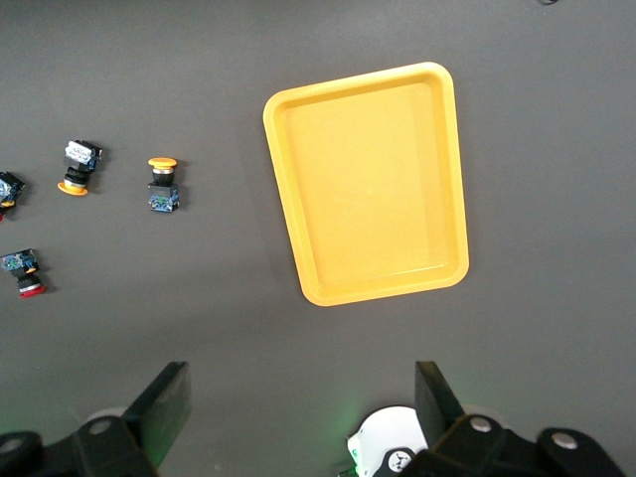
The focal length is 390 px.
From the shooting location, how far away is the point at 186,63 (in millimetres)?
546

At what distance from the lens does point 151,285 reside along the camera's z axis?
2.149ft

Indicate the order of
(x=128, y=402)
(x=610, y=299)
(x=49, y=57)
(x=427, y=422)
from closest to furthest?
1. (x=427, y=422)
2. (x=49, y=57)
3. (x=610, y=299)
4. (x=128, y=402)

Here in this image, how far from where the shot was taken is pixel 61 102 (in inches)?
22.41

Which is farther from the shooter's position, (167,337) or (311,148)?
(167,337)

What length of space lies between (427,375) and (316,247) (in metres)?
0.488

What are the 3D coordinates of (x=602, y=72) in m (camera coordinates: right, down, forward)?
(0.392, -0.234, 0.530)

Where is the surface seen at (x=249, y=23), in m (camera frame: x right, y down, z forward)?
(-0.098, -0.299, 0.527)

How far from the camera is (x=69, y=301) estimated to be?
2.198 ft

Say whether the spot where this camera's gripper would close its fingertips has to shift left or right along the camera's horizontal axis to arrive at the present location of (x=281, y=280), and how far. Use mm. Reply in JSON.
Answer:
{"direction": "left", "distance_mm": 54}

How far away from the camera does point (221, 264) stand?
0.639 metres

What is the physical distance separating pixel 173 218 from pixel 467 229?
18.45 inches

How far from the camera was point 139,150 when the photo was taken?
0.587 m

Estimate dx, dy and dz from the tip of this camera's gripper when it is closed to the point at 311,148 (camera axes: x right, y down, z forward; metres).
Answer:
(-0.003, -0.195, 0.407)

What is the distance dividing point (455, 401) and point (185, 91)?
567mm

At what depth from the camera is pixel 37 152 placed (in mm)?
594

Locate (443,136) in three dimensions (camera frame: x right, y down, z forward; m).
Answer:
(0.176, -0.148, 0.549)

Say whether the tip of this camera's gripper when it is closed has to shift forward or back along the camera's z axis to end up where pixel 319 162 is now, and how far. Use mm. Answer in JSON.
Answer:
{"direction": "forward", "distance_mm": 413}

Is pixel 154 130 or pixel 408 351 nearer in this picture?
pixel 154 130

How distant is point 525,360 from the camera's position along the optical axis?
0.673 m

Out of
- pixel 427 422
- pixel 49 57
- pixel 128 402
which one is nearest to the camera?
pixel 427 422

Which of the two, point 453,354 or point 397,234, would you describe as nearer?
point 397,234

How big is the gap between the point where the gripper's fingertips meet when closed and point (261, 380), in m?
0.584

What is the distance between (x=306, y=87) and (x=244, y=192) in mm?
183

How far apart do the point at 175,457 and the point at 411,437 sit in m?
0.475

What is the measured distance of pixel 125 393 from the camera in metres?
0.725

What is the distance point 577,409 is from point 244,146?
2.465 ft
